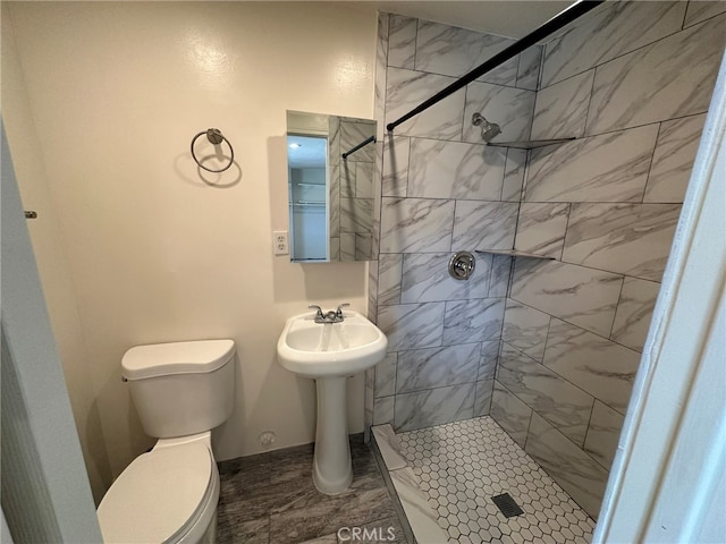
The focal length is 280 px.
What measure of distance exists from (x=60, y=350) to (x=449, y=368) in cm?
194

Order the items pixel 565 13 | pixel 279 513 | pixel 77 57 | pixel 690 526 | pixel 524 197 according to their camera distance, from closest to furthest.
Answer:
pixel 690 526 < pixel 565 13 < pixel 77 57 < pixel 279 513 < pixel 524 197

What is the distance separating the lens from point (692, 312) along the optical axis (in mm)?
330

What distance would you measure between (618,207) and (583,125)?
17.8 inches

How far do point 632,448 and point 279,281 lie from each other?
1389 mm

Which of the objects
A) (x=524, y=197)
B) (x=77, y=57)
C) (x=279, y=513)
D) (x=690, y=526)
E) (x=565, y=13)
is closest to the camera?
(x=690, y=526)

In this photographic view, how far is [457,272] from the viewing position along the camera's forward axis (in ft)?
5.61

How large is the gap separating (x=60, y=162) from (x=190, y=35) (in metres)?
0.74

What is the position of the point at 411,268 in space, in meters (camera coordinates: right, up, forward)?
(0.28, 0.02, 1.63)

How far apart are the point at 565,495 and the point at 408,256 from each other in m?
1.50

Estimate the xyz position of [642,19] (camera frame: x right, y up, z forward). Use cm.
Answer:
(111, 100, 113)

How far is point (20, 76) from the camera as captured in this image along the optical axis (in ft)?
3.47

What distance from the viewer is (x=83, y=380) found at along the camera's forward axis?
1.30m

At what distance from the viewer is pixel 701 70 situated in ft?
3.24

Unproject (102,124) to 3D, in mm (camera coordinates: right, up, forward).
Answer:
(-1071, 609, 1170)

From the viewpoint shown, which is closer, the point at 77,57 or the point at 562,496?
the point at 77,57

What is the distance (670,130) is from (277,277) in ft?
5.76

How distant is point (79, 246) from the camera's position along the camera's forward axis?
1.24 meters

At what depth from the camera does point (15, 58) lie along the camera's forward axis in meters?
1.04

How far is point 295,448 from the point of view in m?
1.73

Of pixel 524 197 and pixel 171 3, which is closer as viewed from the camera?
pixel 171 3

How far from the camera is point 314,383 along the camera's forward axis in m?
1.67
